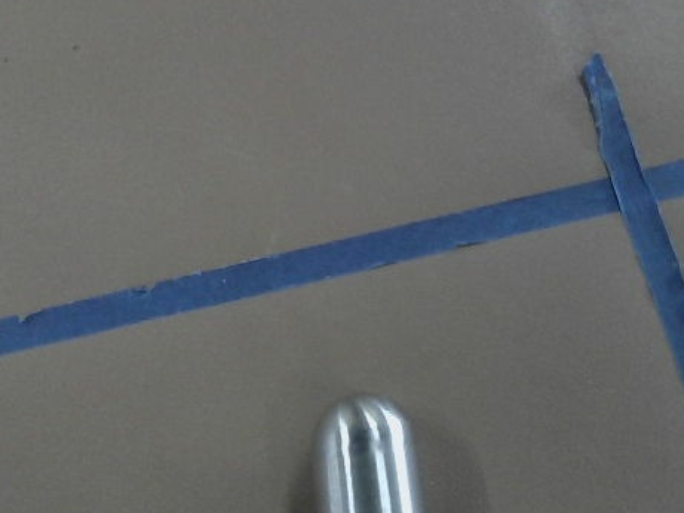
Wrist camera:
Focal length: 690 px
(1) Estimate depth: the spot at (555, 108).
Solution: Looks like 19.4 cm.
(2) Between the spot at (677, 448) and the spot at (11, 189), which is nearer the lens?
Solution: Closer: the spot at (677, 448)
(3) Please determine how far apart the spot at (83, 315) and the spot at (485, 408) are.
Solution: approx 10.8 cm
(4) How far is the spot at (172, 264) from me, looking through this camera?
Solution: About 18.8 cm.
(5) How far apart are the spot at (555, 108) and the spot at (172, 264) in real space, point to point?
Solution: roughly 11.5 cm
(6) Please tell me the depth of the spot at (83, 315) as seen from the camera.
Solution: 18.6 cm.
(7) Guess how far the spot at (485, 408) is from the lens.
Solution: About 17.4 cm from the camera.
